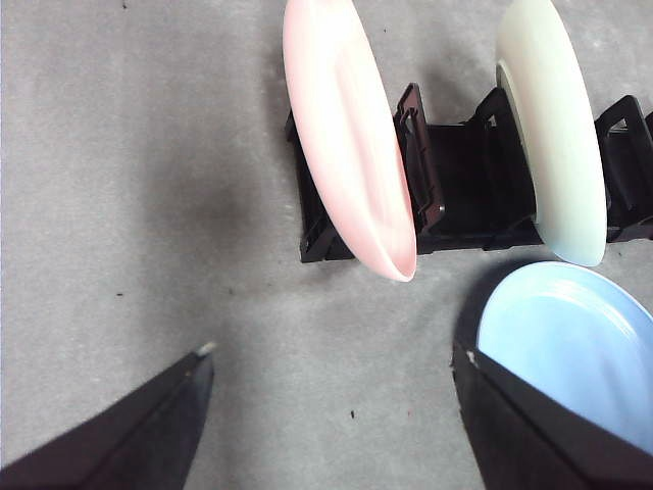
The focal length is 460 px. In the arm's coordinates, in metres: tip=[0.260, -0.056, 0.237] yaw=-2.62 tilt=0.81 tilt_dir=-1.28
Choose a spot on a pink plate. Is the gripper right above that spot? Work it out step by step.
Pink plate: at (341, 111)
Where the gripper would land: (262, 416)
Offset right in the image ≈ 0.016 m
Offset up in the image ≈ 0.130 m
Image right, in the arm's axes = (cos(yaw), sin(yaw)) = (cos(-2.62), sin(-2.62)) = (-0.867, -0.498)
Image up, in the arm's axes = (-sin(yaw), cos(yaw)) = (0.498, -0.867)
Move = offset right * image right + offset up * image up = 0.016 * (-0.867, -0.498) + 0.130 * (0.498, -0.867) = (0.051, -0.121) m
Target = tip + move = (0.260, -0.056) + (0.051, -0.121) = (0.311, -0.177) m
Length of the move = sqrt(0.051^2 + (-0.121)^2) = 0.131 m
Lined up (within 0.02 m)? 0.131 >= 0.02, so no
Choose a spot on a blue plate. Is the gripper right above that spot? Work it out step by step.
Blue plate: at (561, 326)
Where the gripper would land: (262, 416)
Offset right in the image ≈ 0.245 m
Offset up in the image ≈ 0.075 m
Image right, in the arm's axes = (cos(yaw), sin(yaw)) = (cos(-2.62), sin(-2.62)) = (-0.867, -0.498)
Image up, in the arm's axes = (-sin(yaw), cos(yaw)) = (0.498, -0.867)
Move = offset right * image right + offset up * image up = 0.245 * (-0.867, -0.498) + 0.075 * (0.498, -0.867) = (-0.175, -0.187) m
Target = tip + move = (0.260, -0.056) + (-0.175, -0.187) = (0.085, -0.243) m
Length of the move = sqrt((-0.175)^2 + (-0.187)^2) = 0.256 m
Lined up (within 0.02 m)? 0.256 >= 0.02, so no
